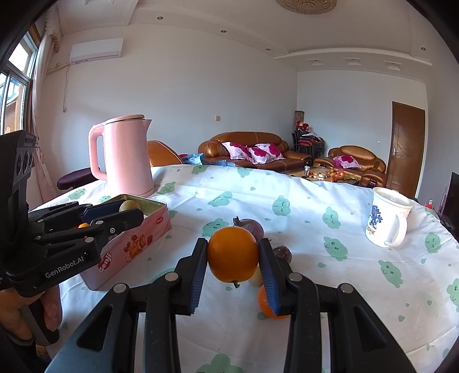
Q1. With axes x right, y down, z forward, give the vector in cm that goes from the camera to the tall pink kettle.
A1. [-26.9, -6.8, 40.0]

